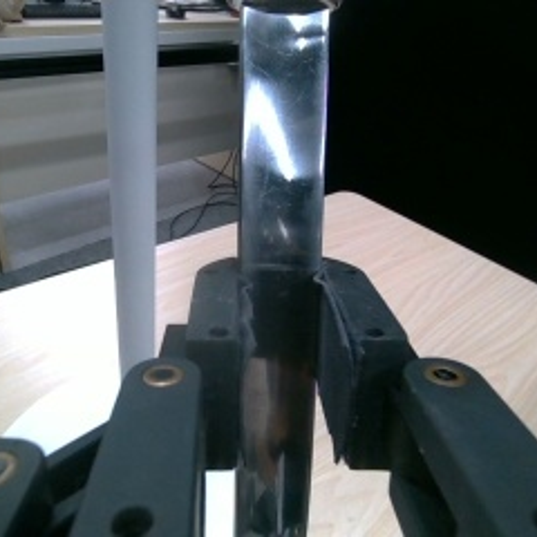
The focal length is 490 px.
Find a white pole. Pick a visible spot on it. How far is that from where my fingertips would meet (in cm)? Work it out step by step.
Where the fingertips would meet: at (272, 301), depth ≈ 11.4 cm
White pole: at (137, 180), depth ≈ 19.4 cm
Ahead = object depth − fingertip depth = 19.4 − 11.4 = 8.0 cm
Right of the fingertips ≈ -4.7 cm
Down from the fingertips ≈ -4.3 cm
Straight-line distance = √(ahead² + right² + down²) = √(8.0² + (-4.7)² + (-4.3)²) = 10.2 cm
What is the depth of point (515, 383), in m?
0.44
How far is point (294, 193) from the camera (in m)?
0.09
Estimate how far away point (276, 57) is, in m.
0.09
